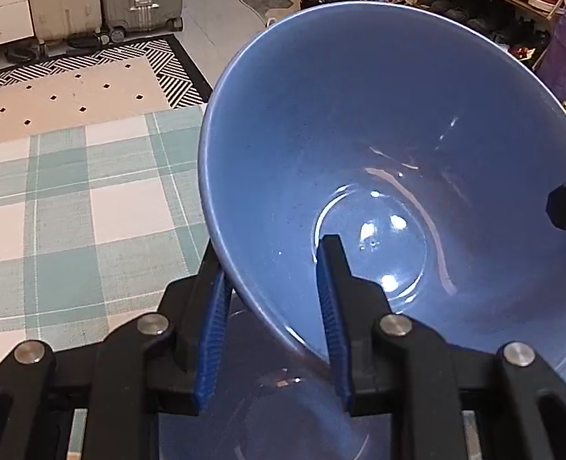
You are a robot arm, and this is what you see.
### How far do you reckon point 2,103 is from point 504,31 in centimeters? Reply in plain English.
Around 248 centimeters.

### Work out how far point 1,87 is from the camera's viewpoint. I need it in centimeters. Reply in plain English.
156 centimeters.

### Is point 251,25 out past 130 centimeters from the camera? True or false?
true

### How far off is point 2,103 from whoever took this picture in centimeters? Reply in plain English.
About 149 centimeters from the camera.

